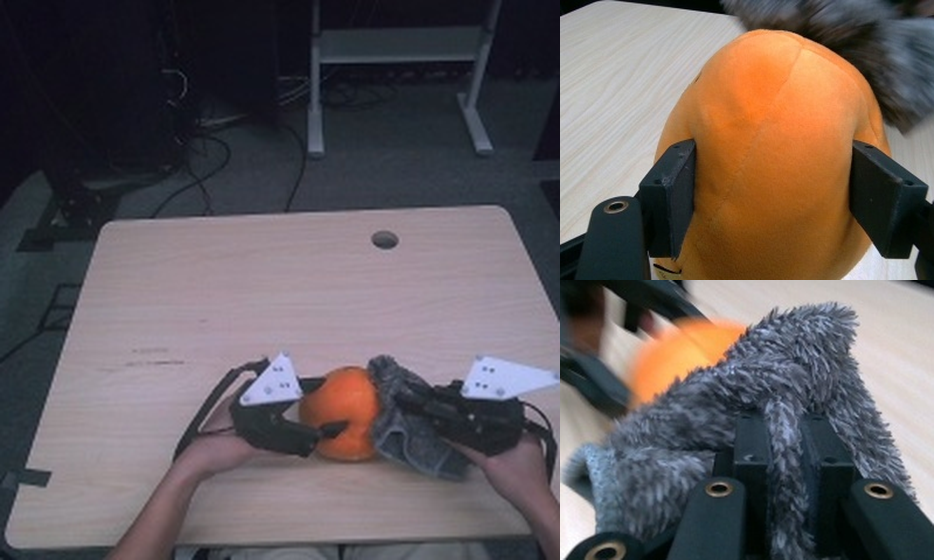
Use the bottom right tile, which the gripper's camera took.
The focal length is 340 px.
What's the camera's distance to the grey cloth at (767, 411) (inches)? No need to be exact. Around 4 in.
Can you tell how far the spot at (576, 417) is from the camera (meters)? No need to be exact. Around 0.29 m.
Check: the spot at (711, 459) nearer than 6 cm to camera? No.
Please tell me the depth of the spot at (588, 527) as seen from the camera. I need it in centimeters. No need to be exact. Around 21 cm.
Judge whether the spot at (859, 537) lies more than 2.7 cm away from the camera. Yes.
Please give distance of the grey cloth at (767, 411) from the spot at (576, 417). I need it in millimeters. Around 249 mm.
